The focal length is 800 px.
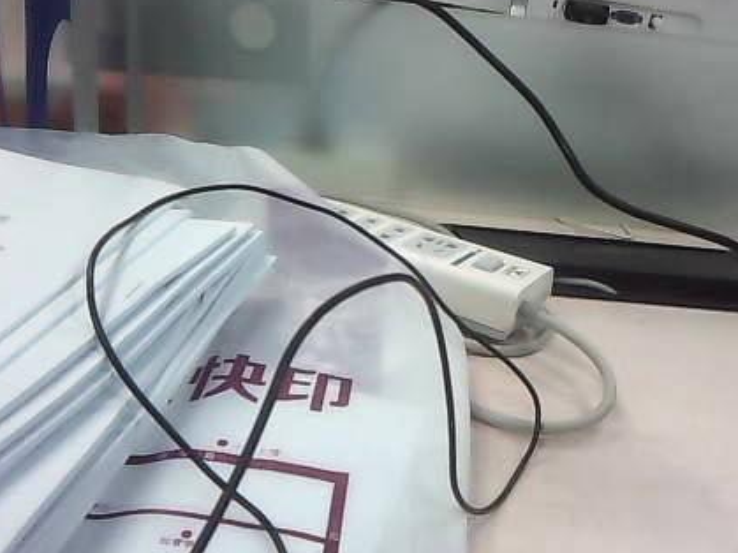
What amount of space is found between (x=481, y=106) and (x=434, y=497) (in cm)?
39.5

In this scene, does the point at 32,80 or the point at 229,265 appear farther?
the point at 32,80

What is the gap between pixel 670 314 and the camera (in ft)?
1.79

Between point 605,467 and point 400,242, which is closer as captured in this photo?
point 605,467

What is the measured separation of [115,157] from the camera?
1.502ft

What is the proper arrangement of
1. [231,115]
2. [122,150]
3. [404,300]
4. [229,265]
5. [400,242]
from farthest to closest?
[231,115]
[400,242]
[122,150]
[404,300]
[229,265]

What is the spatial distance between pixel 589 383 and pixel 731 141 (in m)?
0.32

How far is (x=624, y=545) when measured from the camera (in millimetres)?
344

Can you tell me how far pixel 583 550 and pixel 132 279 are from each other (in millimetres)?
222

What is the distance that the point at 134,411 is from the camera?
0.992 feet

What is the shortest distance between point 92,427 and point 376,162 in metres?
0.42

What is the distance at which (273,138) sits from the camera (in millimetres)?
650

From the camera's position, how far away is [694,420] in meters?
0.43

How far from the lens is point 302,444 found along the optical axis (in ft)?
1.09

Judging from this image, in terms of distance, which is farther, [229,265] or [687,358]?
[687,358]

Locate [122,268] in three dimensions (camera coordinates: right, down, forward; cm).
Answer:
(-10.5, -0.3, 34.4)

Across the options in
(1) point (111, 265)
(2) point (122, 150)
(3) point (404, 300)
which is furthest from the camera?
(2) point (122, 150)

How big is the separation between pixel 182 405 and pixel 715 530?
0.24 meters

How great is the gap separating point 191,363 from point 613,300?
0.33m

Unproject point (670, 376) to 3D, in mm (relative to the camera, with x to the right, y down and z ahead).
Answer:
(180, 60, 475)

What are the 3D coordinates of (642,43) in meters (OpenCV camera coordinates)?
(0.214, -0.183, 0.621)

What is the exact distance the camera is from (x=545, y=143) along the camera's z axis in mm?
658

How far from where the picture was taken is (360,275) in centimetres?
43.8
